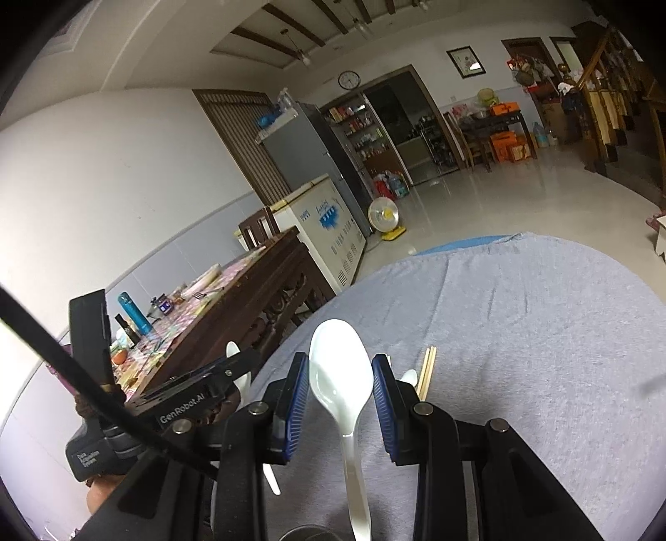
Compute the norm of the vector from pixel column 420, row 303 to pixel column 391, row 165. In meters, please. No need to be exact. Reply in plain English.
Looks like 4.1 meters.
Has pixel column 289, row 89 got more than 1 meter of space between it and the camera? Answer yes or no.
yes
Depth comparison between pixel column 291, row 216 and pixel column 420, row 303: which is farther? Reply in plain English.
Pixel column 291, row 216 is farther.
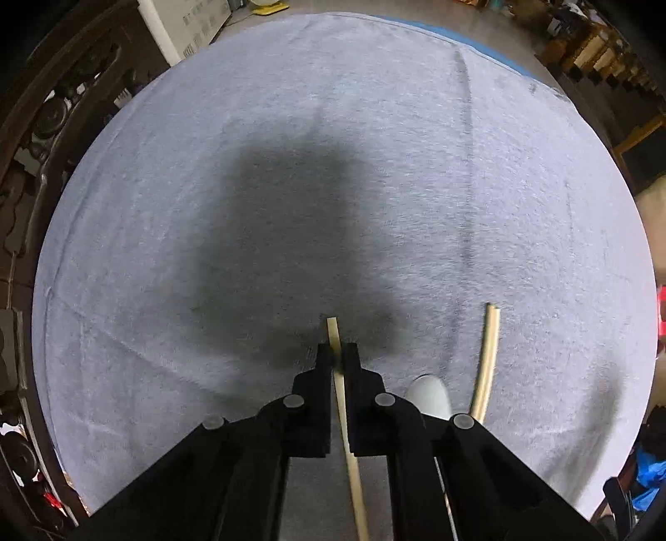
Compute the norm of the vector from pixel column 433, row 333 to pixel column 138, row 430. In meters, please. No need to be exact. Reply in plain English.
Looks like 0.2 meters.
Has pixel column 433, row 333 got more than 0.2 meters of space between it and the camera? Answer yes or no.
no
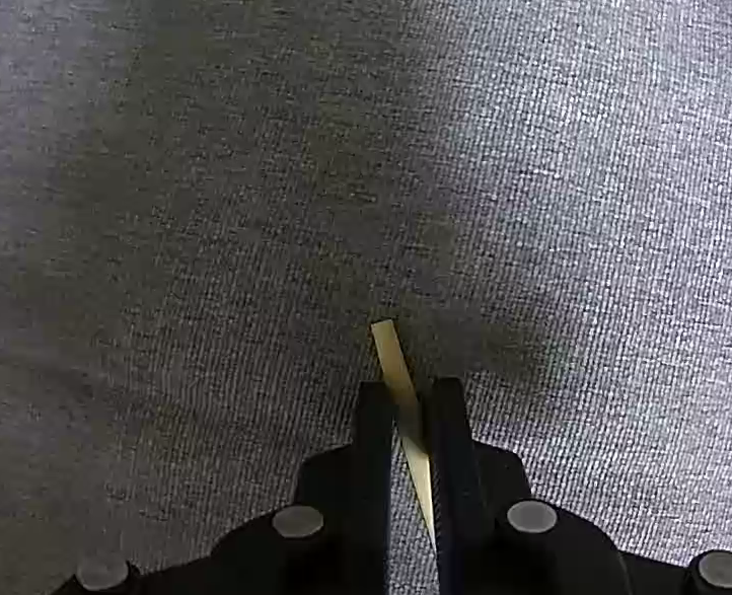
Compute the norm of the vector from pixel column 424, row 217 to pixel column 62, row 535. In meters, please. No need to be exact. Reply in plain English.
Looks like 0.1 meters.
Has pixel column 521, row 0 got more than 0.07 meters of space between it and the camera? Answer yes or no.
yes
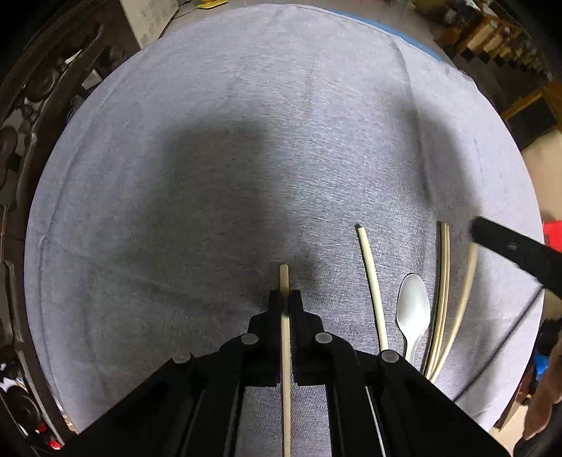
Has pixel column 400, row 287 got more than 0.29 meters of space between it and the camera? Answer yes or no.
no
